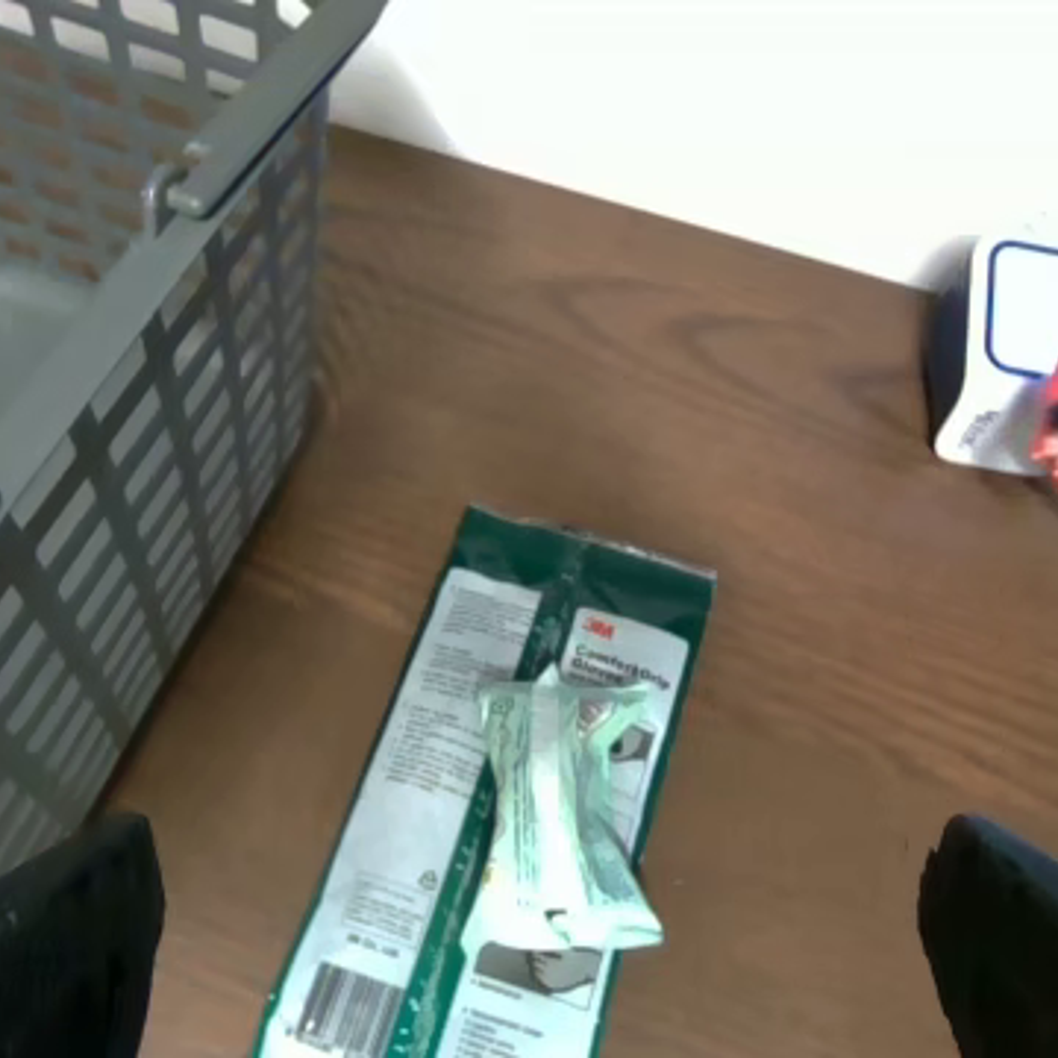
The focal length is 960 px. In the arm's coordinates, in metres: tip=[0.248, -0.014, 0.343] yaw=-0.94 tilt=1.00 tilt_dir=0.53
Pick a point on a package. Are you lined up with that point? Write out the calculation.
Package: at (401, 988)
Spot straight below the gripper: (401, 1042)
Offset right in the image ~ -0.002 m
Offset up in the image ~ 0.019 m
Image right, in the arm's axes = (cos(yaw), sin(yaw)) = (cos(-0.94), sin(-0.94)) = (0.590, -0.808)
Image up, in the arm's axes = (-sin(yaw), cos(yaw)) = (0.808, 0.590)
Move = offset right * image right + offset up * image up = -0.002 * (0.590, -0.808) + 0.019 * (0.808, 0.590) = (0.014, 0.013) m
Goal = tip + move = (0.248, -0.014) + (0.014, 0.013) = (0.262, -0.001) m
Length of the move = sqrt(0.014**2 + 0.013**2) = 0.019 m
Lined up (within 0.02 m)? 0.019 < 0.02, so yes
